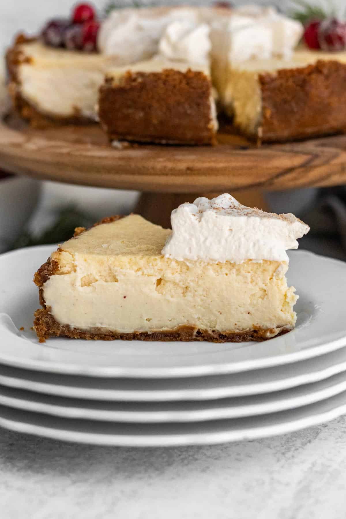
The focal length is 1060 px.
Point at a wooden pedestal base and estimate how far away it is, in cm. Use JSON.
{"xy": [171, 201], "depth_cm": 67.2}
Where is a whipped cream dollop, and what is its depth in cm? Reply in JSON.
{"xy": [230, 232], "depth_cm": 47.8}
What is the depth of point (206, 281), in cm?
48.7
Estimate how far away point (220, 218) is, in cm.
47.7
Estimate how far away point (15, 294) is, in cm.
52.3
